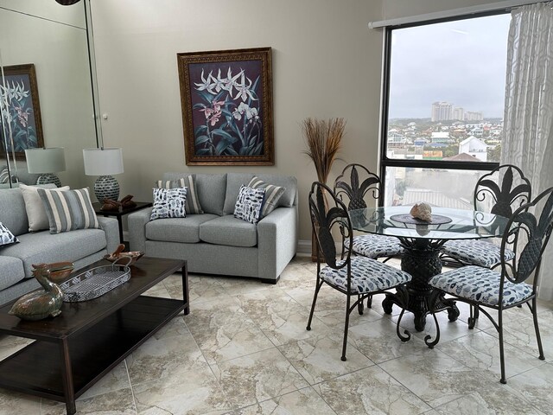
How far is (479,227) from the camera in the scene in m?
2.71

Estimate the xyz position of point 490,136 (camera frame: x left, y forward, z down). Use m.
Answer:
(-1.98, 3.97, -0.66)

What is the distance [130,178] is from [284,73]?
7.39 feet

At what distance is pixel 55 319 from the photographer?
2246 millimetres

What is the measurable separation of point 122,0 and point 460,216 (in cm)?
427

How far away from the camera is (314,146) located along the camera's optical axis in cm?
430

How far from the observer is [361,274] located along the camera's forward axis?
8.88 feet

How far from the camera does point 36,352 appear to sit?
2.52 metres

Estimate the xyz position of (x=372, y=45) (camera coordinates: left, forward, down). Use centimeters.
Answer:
(-94, 421, -159)

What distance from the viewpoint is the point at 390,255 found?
10.5 feet

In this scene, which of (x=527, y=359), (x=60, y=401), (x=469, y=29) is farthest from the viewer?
(x=469, y=29)

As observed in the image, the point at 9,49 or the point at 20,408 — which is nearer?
the point at 20,408

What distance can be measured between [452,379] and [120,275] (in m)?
2.08

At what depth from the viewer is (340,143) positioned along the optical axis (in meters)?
4.45

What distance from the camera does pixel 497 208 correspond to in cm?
345

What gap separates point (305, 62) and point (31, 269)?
3.13 meters

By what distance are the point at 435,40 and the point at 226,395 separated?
3.60 metres

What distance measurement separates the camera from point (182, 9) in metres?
4.65

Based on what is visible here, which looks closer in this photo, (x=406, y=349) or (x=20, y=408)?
(x=20, y=408)

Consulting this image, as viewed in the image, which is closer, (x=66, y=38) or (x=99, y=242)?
(x=99, y=242)

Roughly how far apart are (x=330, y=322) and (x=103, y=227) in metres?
2.32

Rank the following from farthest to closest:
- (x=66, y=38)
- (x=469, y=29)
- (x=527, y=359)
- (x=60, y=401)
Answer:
(x=66, y=38), (x=469, y=29), (x=527, y=359), (x=60, y=401)

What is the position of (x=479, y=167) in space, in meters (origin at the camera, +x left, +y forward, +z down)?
(-1.90, 4.02, -0.38)
